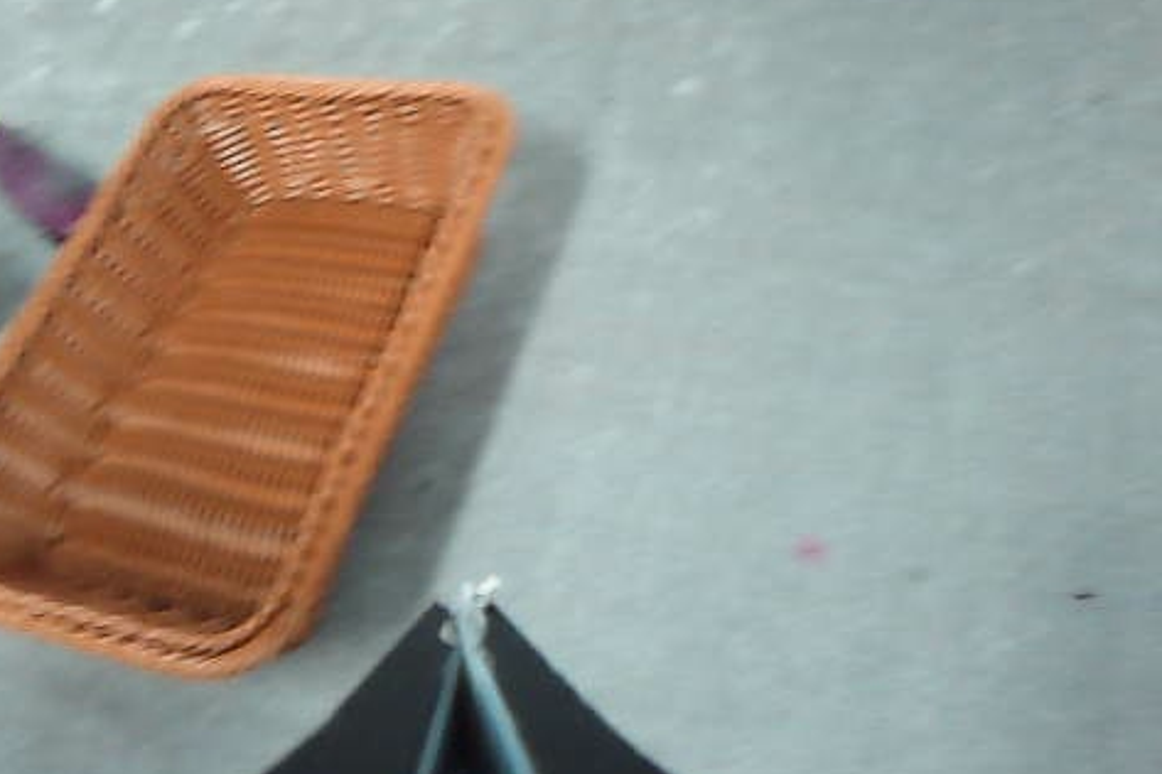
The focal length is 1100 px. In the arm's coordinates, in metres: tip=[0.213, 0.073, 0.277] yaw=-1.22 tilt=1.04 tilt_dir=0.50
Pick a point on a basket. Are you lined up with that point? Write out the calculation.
Basket: pixel (227, 382)
Going straight down, the gripper lands: below the image
Offset right in the image: about -0.180 m
Offset up in the image: about 0.266 m
Image right, in the arm's axes = (cos(yaw), sin(yaw)) = (cos(-1.22), sin(-1.22)) = (0.344, -0.939)
Image up, in the arm's axes = (-sin(yaw), cos(yaw)) = (0.939, 0.344)
Move = offset right * image right + offset up * image up = -0.180 * (0.344, -0.939) + 0.266 * (0.939, 0.344) = (0.188, 0.261) m
Target = tip + move = (0.213, 0.073) + (0.188, 0.261) = (0.401, 0.334) m
Length of the move = sqrt(0.188^2 + 0.261^2) = 0.322 m
Lined up (within 0.02 m)? 0.322 >= 0.02, so no
